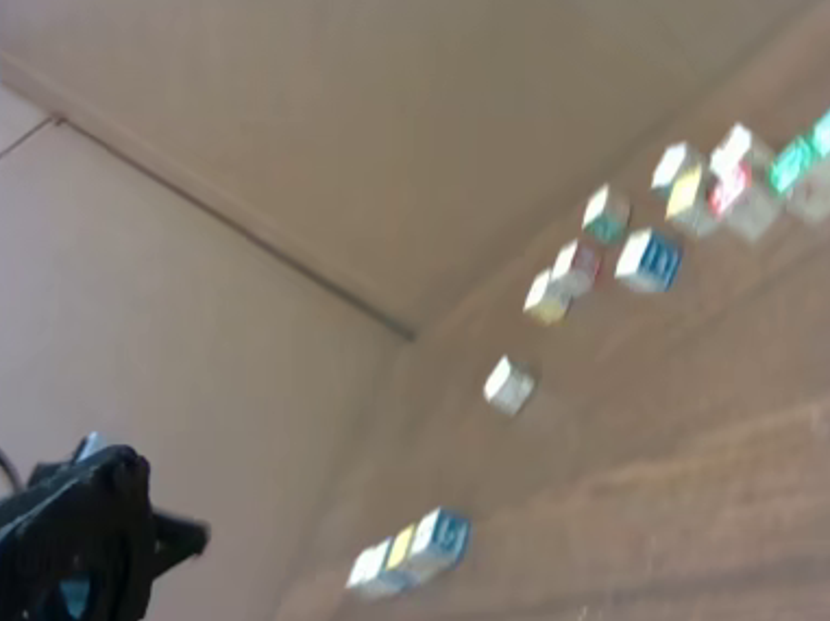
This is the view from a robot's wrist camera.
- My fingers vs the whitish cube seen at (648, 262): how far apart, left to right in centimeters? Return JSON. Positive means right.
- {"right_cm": 9}
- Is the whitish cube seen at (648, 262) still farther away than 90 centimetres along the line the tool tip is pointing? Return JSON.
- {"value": false}
